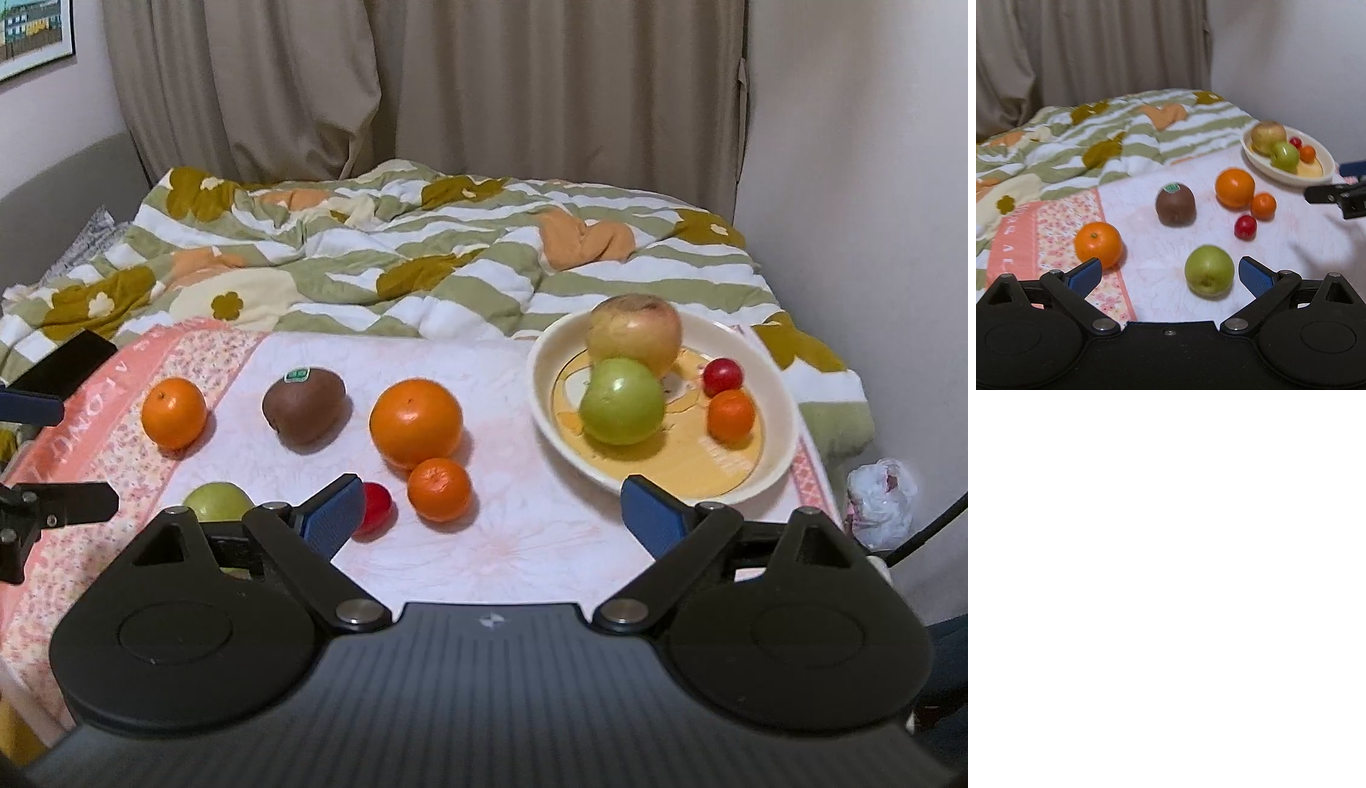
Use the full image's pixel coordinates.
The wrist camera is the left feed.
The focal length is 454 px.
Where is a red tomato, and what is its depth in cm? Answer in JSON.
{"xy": [722, 376], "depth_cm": 30.7}
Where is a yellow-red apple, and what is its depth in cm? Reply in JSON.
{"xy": [636, 333], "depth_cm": 29.1}
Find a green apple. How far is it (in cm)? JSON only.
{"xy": [622, 400], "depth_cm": 26.3}
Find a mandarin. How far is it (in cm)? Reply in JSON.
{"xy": [731, 415], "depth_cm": 27.4}
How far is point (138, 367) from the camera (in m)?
0.36
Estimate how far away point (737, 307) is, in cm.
73.0
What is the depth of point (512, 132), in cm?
128.6
